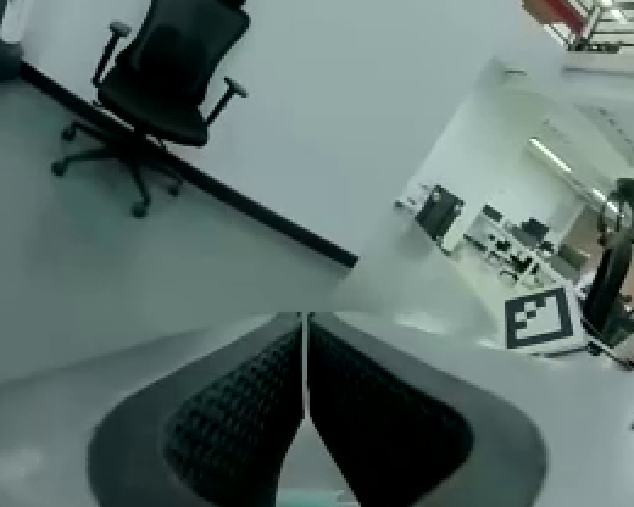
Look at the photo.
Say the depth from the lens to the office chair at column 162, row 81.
5.1 ft

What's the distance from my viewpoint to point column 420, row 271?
11.4 ft

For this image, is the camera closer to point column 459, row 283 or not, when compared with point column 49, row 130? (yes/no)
no

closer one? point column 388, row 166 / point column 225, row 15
point column 225, row 15

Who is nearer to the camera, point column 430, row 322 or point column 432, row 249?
point column 430, row 322

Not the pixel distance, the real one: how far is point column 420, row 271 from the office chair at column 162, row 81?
9.1 ft

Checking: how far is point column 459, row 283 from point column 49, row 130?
12.9 ft

